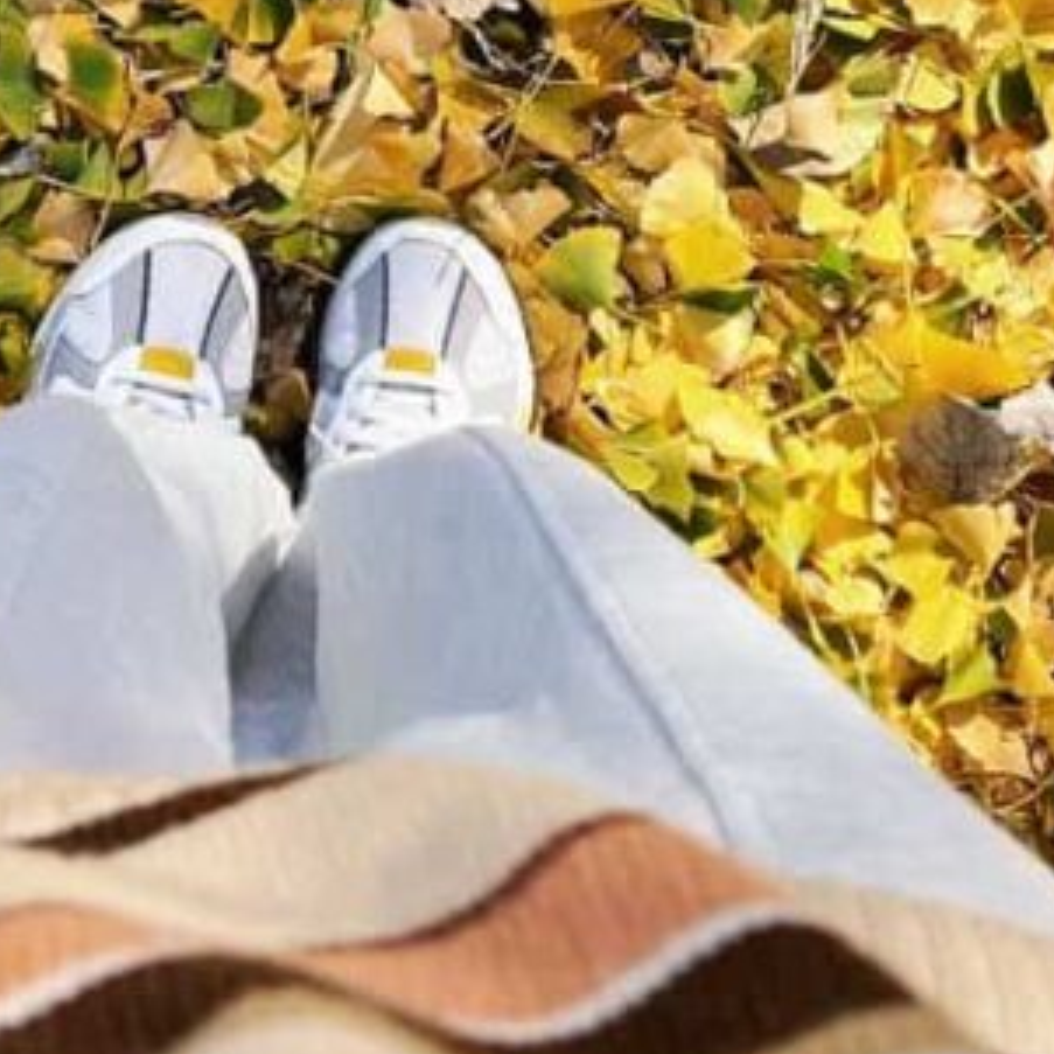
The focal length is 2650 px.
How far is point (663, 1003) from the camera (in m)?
0.51
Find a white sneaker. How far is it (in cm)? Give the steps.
Location: (418, 344)
Endpoints: (313, 470), (491, 253)
Apparent span = √((491 − 313)² + (470 − 253)²) = 281 px
Real span ≈ 11.7 cm
Depth = focal length × real span / apparent span = 2650 × 11.7 / 281 = 110.3 cm
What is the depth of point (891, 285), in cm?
112.5
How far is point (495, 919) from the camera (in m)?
0.54
